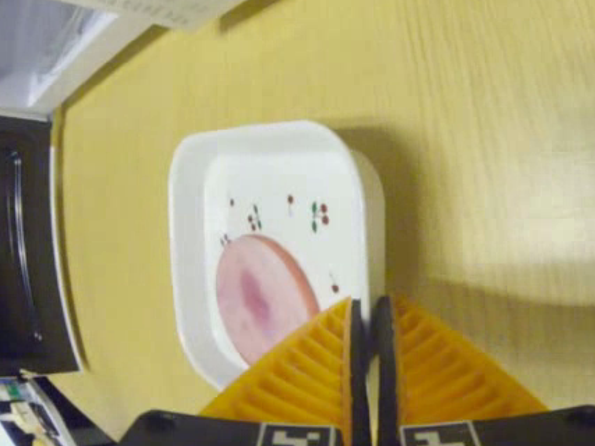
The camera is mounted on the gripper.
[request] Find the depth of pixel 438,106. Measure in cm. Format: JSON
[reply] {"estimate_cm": 15.9}
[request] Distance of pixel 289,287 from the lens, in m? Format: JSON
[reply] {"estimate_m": 0.193}
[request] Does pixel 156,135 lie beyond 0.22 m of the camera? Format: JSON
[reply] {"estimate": true}
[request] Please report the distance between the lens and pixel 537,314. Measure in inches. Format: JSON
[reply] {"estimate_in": 5.6}
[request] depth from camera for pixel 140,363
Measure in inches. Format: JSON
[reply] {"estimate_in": 14.8}
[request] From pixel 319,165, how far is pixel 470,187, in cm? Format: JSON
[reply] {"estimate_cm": 6.1}
